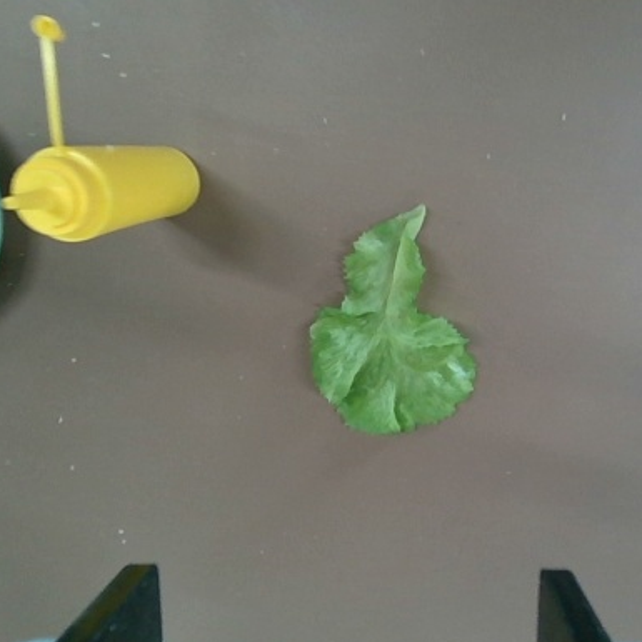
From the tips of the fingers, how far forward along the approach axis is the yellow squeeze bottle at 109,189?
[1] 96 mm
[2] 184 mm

[2]

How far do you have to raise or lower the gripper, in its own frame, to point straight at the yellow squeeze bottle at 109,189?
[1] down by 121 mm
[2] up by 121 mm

[2]

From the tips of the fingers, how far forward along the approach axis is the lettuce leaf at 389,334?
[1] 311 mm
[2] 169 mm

[1]

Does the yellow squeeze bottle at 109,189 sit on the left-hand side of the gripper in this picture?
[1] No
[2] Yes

[2]

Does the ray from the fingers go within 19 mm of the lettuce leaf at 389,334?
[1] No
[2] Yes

[1]

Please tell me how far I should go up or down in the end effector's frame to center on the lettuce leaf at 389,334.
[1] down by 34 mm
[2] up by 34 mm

[2]

